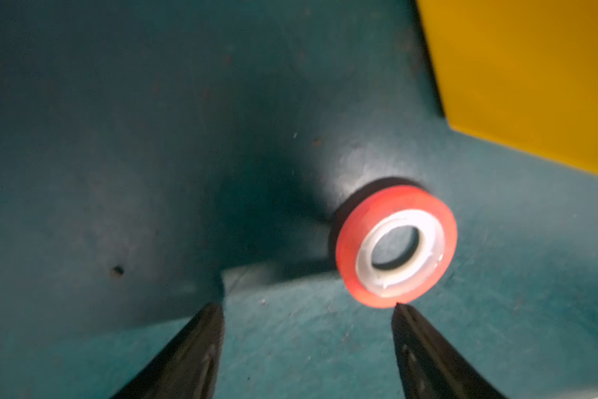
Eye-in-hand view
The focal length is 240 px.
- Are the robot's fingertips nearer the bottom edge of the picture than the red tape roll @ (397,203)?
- Yes.
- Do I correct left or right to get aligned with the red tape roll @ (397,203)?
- Going by the photo, right.
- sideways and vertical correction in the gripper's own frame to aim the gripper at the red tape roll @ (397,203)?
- Move 3.2 cm to the right and 4.2 cm up.
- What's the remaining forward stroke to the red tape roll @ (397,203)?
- Still 1.4 cm.
